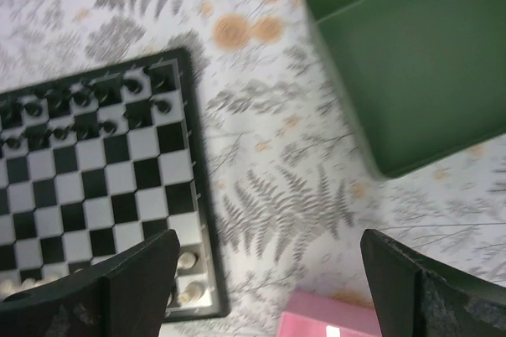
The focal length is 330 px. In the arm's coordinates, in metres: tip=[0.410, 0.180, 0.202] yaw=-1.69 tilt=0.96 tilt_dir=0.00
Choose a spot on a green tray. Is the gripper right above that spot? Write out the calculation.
Green tray: at (432, 69)
Spot straight below the gripper: (304, 230)
Gap right in the picture ≈ 0.130 m
Gap up in the picture ≈ 0.155 m
Picture right, in the arm's axes = (cos(yaw), sin(yaw)) = (cos(-1.69), sin(-1.69)) = (-0.119, -0.993)
Picture up, in the arm's axes = (-sin(yaw), cos(yaw)) = (0.993, -0.119)
Move = gap right × picture right + gap up × picture up = 0.130 × (-0.119, -0.993) + 0.155 × (0.993, -0.119) = (0.138, -0.148) m
New position = tip + move = (0.410, 0.180) + (0.138, -0.148) = (0.548, 0.032) m
Distance to move = √(0.138² + (-0.148)²) = 0.202 m
Lined up (within 0.02 m)? 0.202 ≥ 0.02, so no
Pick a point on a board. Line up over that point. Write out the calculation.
Board: at (103, 168)
Spot straight below the gripper: (304, 230)
Gap right in the picture ≈ -0.213 m
Gap up in the picture ≈ 0.068 m
Picture right, in the arm's axes = (cos(yaw), sin(yaw)) = (cos(-1.69), sin(-1.69)) = (-0.119, -0.993)
Picture up, in the arm's axes = (-sin(yaw), cos(yaw)) = (0.993, -0.119)
Move = gap right × picture right + gap up × picture up = -0.213 × (-0.119, -0.993) + 0.068 × (0.993, -0.119) = (0.093, 0.203) m
New position = tip + move = (0.410, 0.180) + (0.093, 0.203) = (0.503, 0.383) m
Distance to move = √(0.093² + 0.203²) = 0.223 m
Lined up to begin with (within 0.02 m)? 0.223 ≥ 0.02, so no
